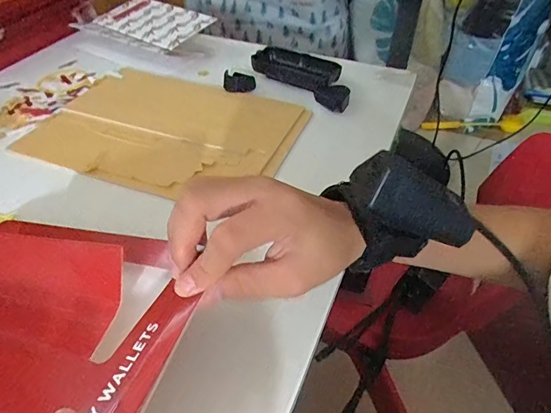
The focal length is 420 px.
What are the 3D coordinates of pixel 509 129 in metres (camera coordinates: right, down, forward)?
(0.833, -0.275, 1.483)

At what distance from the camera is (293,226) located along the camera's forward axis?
0.209 m

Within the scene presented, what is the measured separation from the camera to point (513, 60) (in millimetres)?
1374

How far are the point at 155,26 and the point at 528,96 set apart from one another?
1.369 meters

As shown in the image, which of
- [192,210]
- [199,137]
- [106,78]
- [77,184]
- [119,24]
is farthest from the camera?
[119,24]

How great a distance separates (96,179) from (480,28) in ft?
4.163

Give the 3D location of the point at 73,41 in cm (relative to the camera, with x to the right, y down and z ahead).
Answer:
(-28.0, -22.9, 57.6)

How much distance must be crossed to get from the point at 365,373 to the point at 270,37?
1.076 meters

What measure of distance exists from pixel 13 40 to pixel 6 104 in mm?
203

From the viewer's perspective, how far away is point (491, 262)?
28.2 cm

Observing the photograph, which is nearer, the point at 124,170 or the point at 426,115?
the point at 124,170

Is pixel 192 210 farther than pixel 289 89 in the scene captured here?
No

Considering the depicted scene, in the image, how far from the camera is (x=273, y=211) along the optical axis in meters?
0.202

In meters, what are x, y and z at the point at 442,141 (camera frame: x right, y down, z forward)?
(0.577, -0.225, 1.440)

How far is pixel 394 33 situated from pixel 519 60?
492 millimetres

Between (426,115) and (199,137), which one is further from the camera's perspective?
(426,115)

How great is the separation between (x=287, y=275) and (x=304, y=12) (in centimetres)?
118.4

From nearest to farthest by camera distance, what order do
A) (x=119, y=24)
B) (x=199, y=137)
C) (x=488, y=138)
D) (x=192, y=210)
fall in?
1. (x=192, y=210)
2. (x=199, y=137)
3. (x=119, y=24)
4. (x=488, y=138)

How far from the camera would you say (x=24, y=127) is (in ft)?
1.423

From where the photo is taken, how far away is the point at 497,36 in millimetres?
1257

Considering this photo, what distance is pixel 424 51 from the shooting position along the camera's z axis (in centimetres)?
126.1

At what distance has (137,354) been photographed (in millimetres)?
188

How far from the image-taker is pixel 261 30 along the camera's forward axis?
1.311 metres
